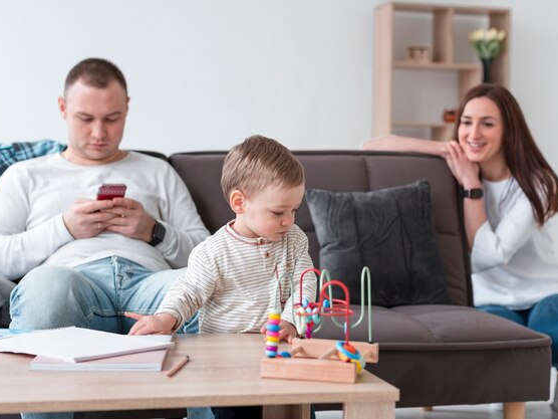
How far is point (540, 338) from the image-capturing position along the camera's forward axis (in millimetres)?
2284

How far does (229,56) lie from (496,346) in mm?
3574

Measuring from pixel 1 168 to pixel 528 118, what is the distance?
4374 mm

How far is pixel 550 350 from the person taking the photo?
229cm

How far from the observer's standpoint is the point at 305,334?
147cm

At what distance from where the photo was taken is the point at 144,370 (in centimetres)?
129

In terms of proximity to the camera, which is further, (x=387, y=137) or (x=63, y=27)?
(x=63, y=27)

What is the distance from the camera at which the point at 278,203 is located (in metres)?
1.61

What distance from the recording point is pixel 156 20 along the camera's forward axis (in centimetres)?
529

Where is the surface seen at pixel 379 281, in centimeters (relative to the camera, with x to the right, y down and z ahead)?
(30, 22, 258)

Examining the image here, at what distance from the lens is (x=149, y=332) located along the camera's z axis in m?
1.57

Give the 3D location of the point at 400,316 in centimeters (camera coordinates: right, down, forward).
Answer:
(33, 29, 233)

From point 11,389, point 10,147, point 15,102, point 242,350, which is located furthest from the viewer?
point 15,102

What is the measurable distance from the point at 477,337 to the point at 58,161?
1291mm

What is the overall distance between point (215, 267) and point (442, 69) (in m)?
4.54

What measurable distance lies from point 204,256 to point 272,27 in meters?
4.01

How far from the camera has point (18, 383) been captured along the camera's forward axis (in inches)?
46.9

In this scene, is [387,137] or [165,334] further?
[387,137]

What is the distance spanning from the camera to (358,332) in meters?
2.15

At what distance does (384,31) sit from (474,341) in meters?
3.72

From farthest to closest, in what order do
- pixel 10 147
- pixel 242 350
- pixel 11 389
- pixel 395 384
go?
pixel 10 147, pixel 395 384, pixel 242 350, pixel 11 389

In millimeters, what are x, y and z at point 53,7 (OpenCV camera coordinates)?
(-1346, -1205, 5101)

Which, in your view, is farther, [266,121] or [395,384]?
[266,121]
